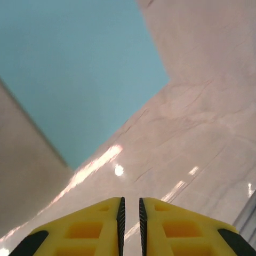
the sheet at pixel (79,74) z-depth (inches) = 5
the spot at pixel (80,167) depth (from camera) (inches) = 5
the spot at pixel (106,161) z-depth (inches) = 5
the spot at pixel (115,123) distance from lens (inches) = 5
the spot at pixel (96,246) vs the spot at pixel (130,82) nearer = spot at pixel (96,246)
